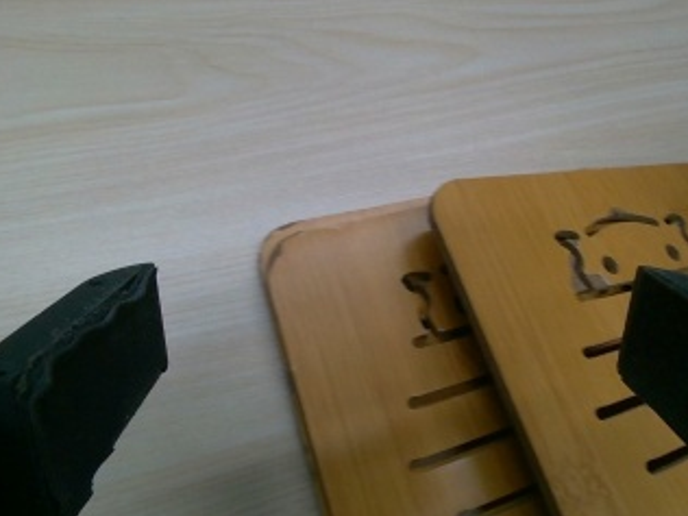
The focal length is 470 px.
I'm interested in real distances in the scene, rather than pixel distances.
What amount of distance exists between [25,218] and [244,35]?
108mm

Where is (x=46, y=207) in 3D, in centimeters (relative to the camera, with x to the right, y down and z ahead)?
(-9.3, -1.6, 14.8)

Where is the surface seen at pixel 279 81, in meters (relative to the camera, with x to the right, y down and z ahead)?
(-0.025, -0.069, 0.184)

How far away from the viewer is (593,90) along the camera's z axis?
20.8cm

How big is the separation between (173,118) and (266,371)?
97 mm

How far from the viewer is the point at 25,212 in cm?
14.7

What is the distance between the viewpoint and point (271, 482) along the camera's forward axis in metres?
0.12

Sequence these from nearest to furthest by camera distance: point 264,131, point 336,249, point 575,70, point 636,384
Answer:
point 636,384
point 336,249
point 264,131
point 575,70

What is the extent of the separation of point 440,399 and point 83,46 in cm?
17.8

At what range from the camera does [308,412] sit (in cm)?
12.2

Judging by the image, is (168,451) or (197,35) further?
(197,35)

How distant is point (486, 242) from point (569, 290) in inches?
1.10

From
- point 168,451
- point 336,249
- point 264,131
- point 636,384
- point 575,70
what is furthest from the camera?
point 575,70

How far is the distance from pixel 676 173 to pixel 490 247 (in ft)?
0.33

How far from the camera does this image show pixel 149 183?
15.6 centimetres

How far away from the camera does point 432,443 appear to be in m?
0.12

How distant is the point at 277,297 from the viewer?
135 mm

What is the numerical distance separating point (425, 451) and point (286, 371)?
0.144ft

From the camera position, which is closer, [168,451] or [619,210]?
[168,451]

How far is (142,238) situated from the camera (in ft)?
0.49

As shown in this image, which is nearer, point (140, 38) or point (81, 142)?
point (81, 142)

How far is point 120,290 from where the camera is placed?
7.6 centimetres

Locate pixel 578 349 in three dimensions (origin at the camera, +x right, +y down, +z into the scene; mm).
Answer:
(63, 25, 127)
